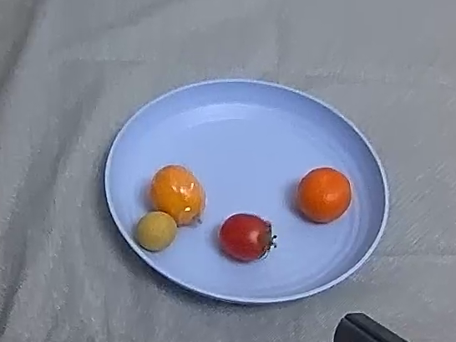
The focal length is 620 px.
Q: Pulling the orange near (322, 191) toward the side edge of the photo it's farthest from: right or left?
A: left
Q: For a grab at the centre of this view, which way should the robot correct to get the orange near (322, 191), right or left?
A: right
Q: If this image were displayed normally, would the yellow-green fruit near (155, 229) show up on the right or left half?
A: left
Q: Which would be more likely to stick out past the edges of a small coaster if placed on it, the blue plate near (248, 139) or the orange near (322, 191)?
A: the blue plate
